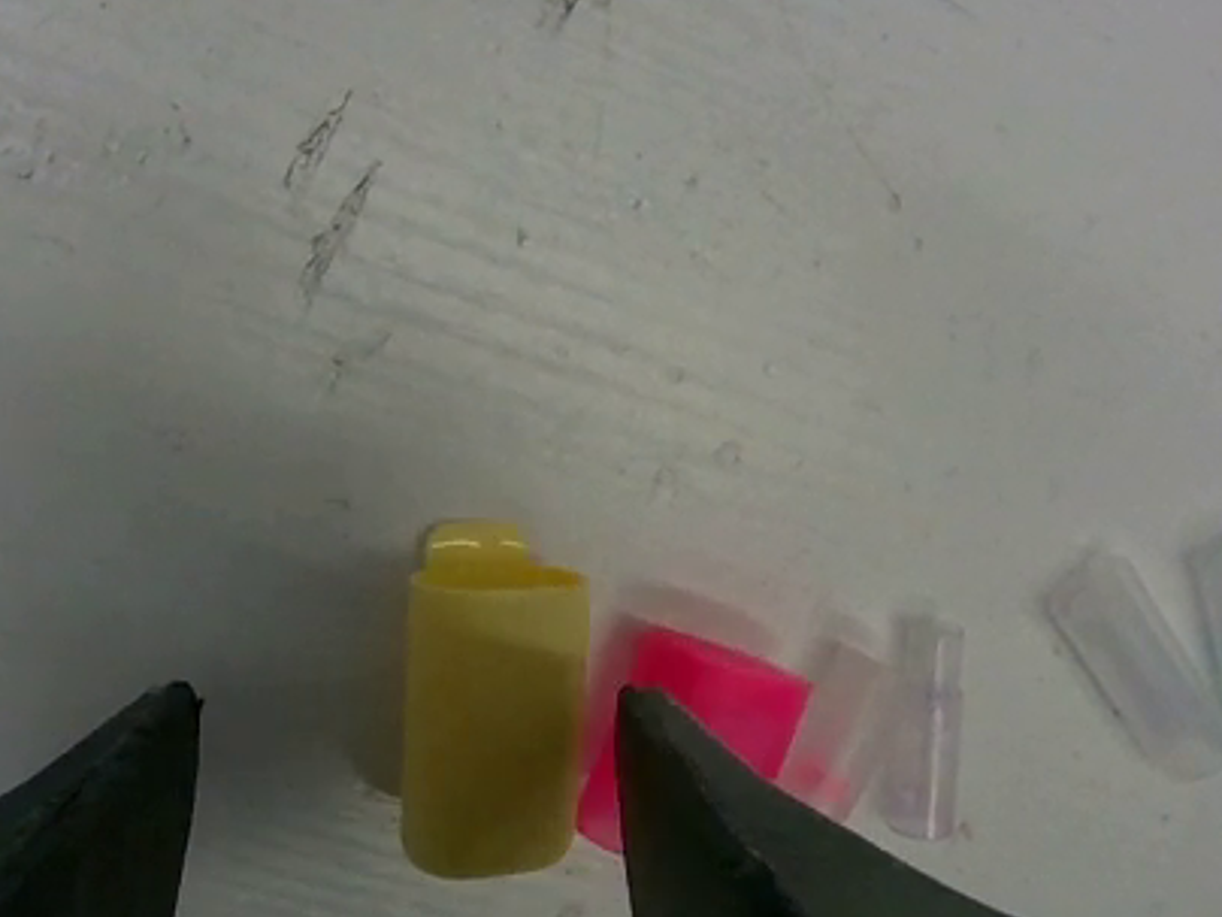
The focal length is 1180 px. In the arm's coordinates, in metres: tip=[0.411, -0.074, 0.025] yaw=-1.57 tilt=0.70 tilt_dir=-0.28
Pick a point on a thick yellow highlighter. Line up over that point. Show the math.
Thick yellow highlighter: pixel (500, 618)
Spot straight below the gripper: (422, 715)
Error right in the picture ≈ 0.010 m
Error up in the picture ≈ 0.012 m
Picture right, in the arm's axes = (cos(yaw), sin(yaw)) = (cos(-1.57), sin(-1.57)) = (0.001, -1.000)
Picture up, in the arm's axes = (-sin(yaw), cos(yaw)) = (1.000, 0.001)
Move = error right × picture right + error up × picture up = 0.010 × (0.001, -1.000) + 0.012 × (1.000, 0.001) = (0.012, -0.010) m
Target = tip + move = (0.411, -0.074) + (0.012, -0.010) = (0.423, -0.084) m
Length of the move = √(0.012² + (-0.010)²) = 0.016 m
Lined up before moving (within 0.02 m)? 0.016 < 0.02, so yes
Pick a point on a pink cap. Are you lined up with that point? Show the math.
Pink cap: pixel (742, 694)
Spot straight below the gripper: (422, 715)
Error right in the picture ≈ 0.046 m
Error up in the picture ≈ -0.002 m
Picture right, in the arm's axes = (cos(yaw), sin(yaw)) = (cos(-1.57), sin(-1.57)) = (0.001, -1.000)
Picture up, in the arm's axes = (-sin(yaw), cos(yaw)) = (1.000, 0.001)
Move = error right × picture right + error up × picture up = 0.046 × (0.001, -1.000) + (-0.002) × (1.000, 0.001) = (-0.002, -0.046) m
Target = tip + move = (0.411, -0.074) + (-0.002, -0.046) = (0.409, -0.120) m
Length of the move = √((-0.002)² + (-0.046)²) = 0.046 m
Lined up (within 0.02 m)? 0.046 ≥ 0.02, so no
